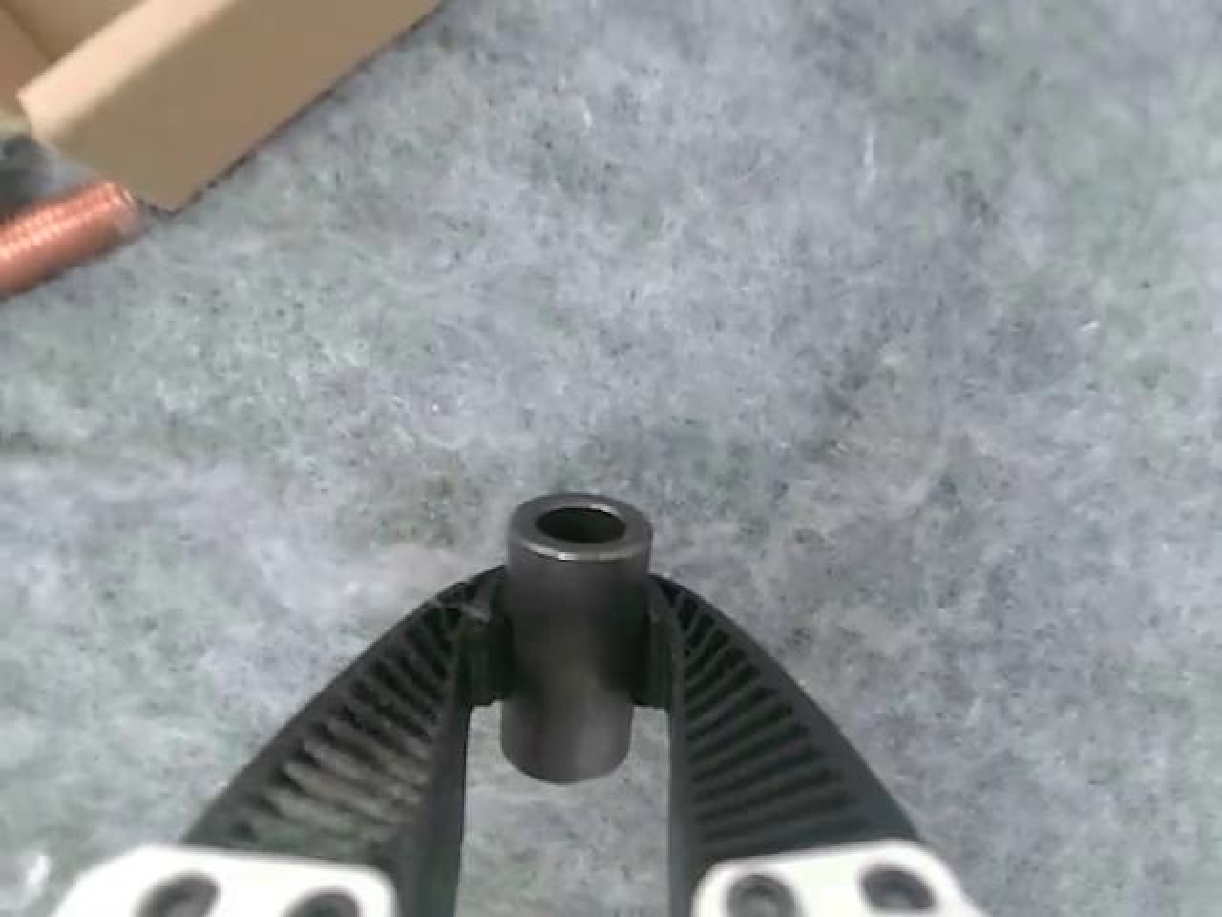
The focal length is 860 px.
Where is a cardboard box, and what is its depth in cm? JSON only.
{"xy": [212, 79], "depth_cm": 10.8}
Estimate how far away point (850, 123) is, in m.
0.147
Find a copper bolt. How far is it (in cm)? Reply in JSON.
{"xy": [67, 234], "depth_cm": 13.0}
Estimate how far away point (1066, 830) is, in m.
0.153
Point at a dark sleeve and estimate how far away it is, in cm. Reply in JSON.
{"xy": [575, 660], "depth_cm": 11.4}
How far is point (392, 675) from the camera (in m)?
0.103
